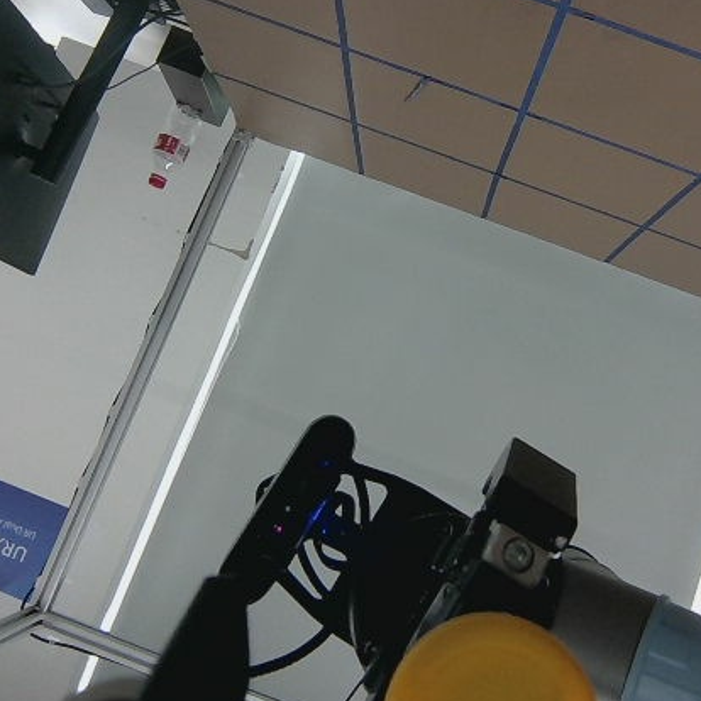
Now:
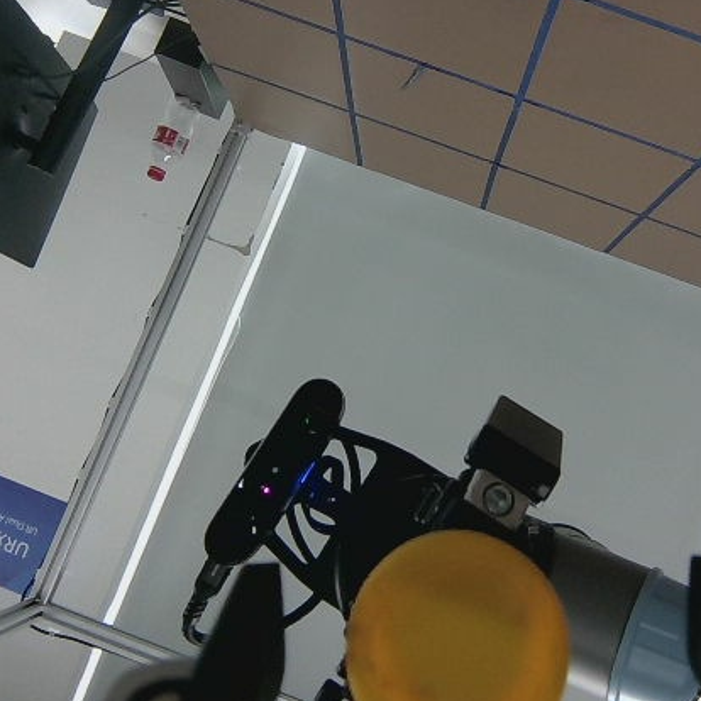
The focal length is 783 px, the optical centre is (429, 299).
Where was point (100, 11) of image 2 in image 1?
[103, 19]
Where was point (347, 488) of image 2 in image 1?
[358, 521]
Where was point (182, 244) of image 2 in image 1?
[183, 252]
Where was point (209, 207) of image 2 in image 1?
[210, 215]
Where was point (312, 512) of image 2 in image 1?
[323, 547]
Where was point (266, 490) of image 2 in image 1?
moved
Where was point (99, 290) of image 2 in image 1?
[98, 294]
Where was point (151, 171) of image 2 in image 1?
[152, 179]
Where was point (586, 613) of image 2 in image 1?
[593, 642]
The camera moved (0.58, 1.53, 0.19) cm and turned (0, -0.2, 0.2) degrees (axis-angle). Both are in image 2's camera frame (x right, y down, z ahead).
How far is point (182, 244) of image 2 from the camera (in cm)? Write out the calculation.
Match in image 1: (183, 252)
Lens distortion: small
With the camera's turn undone = (183, 252) rotated by (0, 0.2, -0.2) degrees = (186, 253)
Shift in y = 253 - 244 = 9 px, too small to triangulate
Depth by eye: about 137.0 cm
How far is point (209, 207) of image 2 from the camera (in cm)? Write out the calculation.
Match in image 1: (210, 215)
Lens distortion: small
With the camera's turn undone = (210, 215) rotated by (0, 0.2, -0.2) degrees = (213, 216)
Shift in y = 216 - 207 = 9 px, too small to triangulate
Depth by eye: about 138.3 cm
